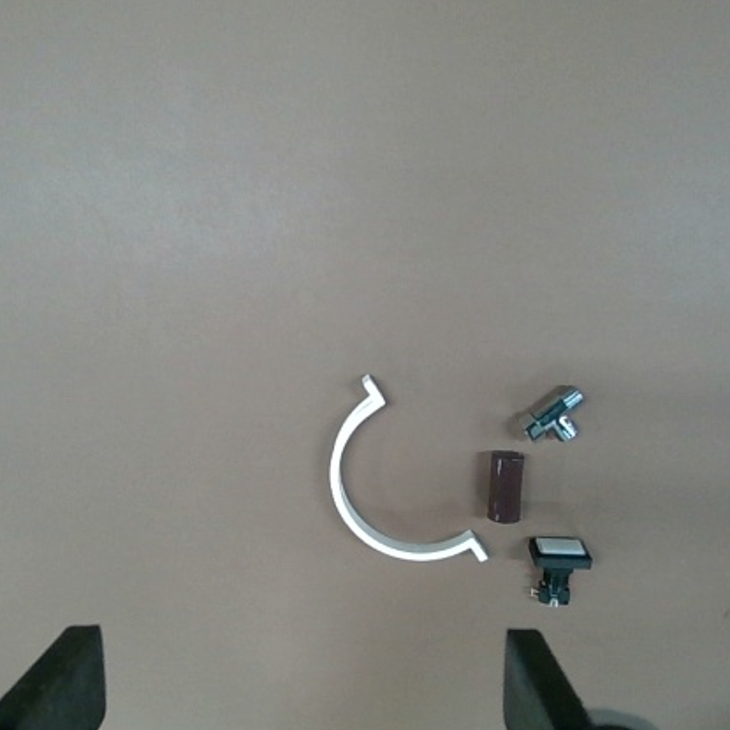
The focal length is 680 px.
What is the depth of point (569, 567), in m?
0.611
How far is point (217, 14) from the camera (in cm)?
56.7
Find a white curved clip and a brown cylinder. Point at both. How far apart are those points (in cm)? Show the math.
White curved clip: at (465, 542), depth: about 62.1 cm
Brown cylinder: at (507, 465), depth: about 60.6 cm
Gap across the image: about 8.0 cm
Depth gap = 62.1 - 60.6 = 1.5 cm
Total distance = sqrt(gap across the image^2 + depth gap^2) = sqrt(8.0^2 + 1.5^2) = 8.1 cm
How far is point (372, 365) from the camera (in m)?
0.614
